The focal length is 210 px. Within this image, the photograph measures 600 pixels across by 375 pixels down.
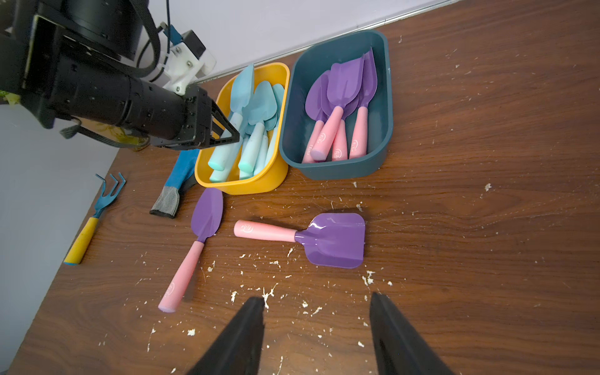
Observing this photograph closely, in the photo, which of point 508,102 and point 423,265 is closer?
point 423,265

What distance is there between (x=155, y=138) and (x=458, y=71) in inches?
18.61

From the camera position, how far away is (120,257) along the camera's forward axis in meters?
0.460

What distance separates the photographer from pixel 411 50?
405mm

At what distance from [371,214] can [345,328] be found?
5.60 inches

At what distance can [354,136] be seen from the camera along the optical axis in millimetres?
343

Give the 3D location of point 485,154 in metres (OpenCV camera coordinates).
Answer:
(0.237, -0.044, 0.284)

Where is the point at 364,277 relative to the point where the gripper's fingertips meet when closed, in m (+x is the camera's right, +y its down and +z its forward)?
(0.072, 0.058, 0.182)

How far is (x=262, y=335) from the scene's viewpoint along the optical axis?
99 mm

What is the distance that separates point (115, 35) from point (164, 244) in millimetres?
353

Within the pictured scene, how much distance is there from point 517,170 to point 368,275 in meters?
0.225

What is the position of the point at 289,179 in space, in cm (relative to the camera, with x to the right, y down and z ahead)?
(-3.6, -1.6, 38.1)

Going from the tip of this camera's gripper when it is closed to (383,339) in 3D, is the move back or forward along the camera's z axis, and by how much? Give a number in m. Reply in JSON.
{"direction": "back", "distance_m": 0.017}

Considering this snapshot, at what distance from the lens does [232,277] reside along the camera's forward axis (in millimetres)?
343

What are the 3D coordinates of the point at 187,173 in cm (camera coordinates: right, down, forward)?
(-26.7, -3.1, 45.6)

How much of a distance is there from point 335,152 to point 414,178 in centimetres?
12.0

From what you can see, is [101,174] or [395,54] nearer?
[395,54]

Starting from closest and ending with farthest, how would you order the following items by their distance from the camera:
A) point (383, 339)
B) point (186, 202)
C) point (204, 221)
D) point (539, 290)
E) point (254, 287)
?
point (383, 339), point (539, 290), point (254, 287), point (204, 221), point (186, 202)

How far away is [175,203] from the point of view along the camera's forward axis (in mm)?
443

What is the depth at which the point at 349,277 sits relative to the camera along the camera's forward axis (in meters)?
0.283

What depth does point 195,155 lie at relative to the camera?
478mm

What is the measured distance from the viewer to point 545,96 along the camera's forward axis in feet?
0.939

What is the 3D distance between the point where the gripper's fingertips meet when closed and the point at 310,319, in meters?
0.214

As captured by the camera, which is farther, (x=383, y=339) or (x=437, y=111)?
(x=437, y=111)

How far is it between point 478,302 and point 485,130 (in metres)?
0.214

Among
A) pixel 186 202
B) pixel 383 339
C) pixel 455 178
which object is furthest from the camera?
pixel 186 202

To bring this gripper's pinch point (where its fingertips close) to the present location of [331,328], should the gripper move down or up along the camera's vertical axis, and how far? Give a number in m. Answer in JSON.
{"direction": "down", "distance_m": 0.114}
